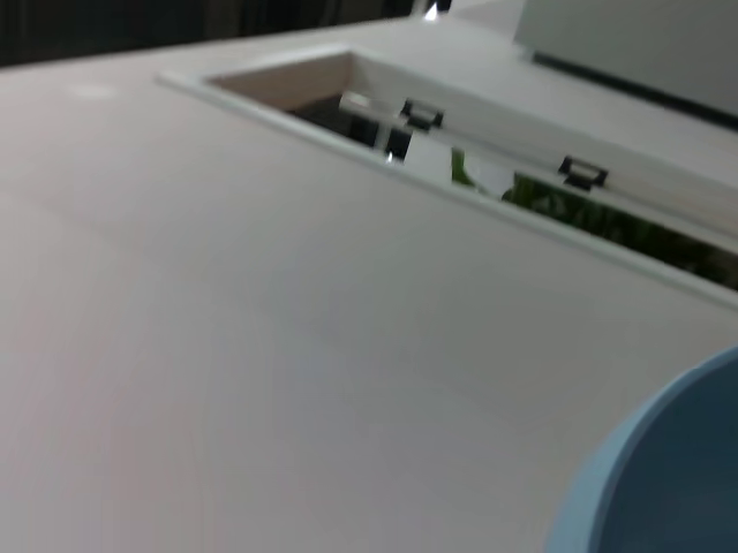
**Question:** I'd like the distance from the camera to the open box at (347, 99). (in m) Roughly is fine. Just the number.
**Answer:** 2.1

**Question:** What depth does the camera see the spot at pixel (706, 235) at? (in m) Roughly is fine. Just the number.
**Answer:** 2.0

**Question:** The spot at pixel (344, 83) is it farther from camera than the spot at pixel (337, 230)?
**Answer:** Yes.

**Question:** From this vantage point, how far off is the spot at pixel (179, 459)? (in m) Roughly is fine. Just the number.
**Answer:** 0.6

